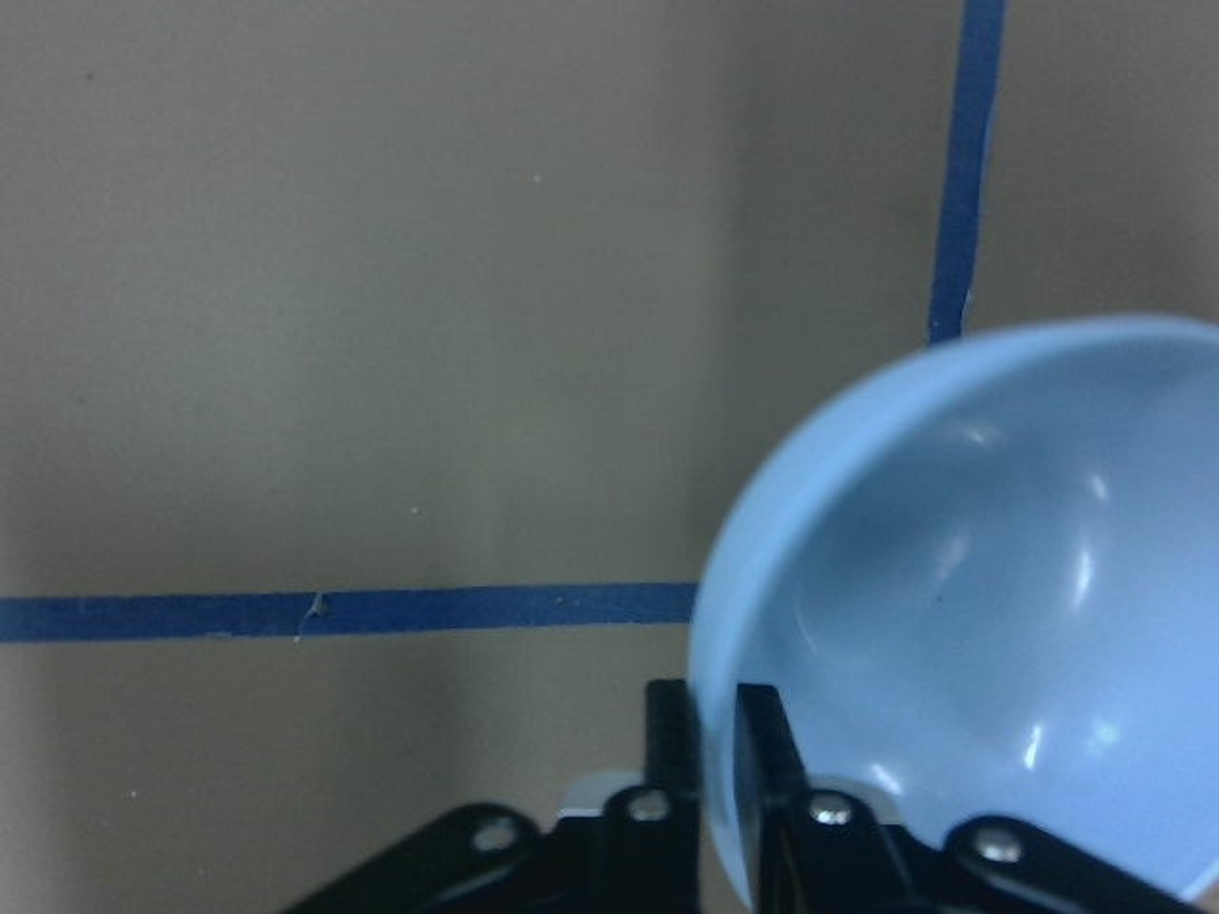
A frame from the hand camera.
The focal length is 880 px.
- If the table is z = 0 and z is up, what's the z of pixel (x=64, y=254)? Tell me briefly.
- Its height is 0 millimetres.
